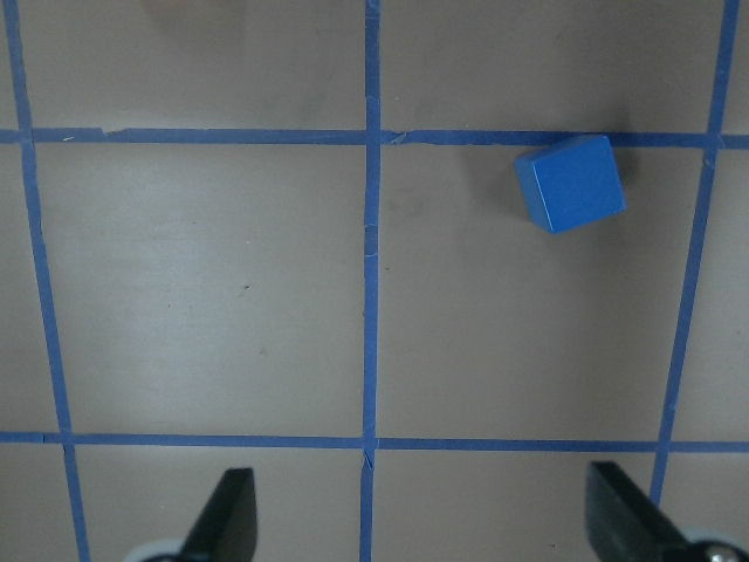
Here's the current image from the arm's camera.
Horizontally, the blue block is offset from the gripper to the right.
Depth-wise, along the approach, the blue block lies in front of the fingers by 0.191 m.
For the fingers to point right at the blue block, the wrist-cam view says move up.
